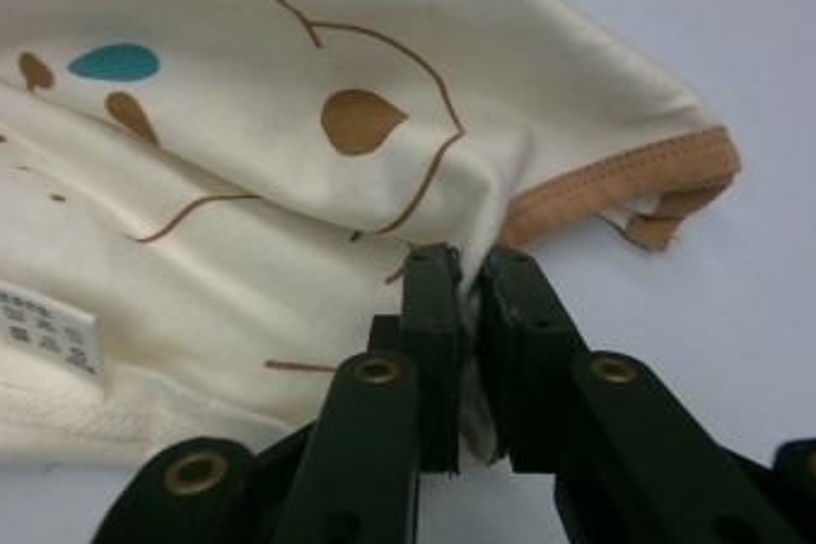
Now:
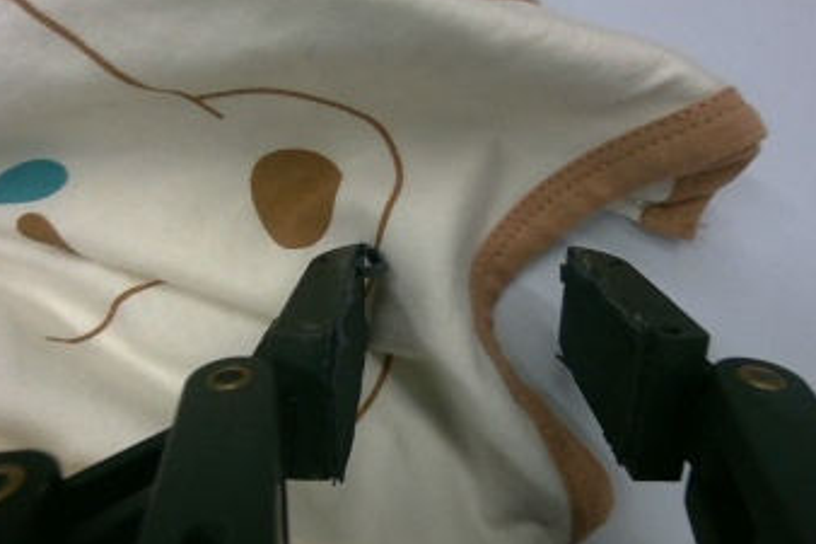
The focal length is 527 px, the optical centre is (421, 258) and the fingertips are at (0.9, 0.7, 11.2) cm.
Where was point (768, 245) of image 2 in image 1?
[719, 265]
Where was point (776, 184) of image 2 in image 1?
[730, 218]
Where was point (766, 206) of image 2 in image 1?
[721, 234]
